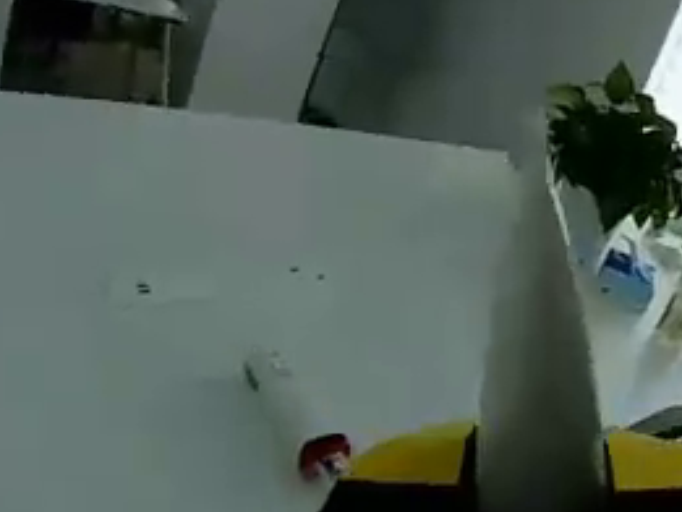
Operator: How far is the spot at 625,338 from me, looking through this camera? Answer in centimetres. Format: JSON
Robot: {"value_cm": 74.7}
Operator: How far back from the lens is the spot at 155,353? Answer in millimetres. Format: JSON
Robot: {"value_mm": 479}
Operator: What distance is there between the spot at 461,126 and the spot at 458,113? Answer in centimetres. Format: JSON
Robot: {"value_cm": 7.9}
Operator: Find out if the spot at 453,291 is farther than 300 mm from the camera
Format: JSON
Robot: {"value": true}
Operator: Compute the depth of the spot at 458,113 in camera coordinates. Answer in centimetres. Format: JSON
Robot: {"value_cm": 298.9}
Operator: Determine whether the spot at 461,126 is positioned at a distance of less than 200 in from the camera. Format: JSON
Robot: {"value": true}
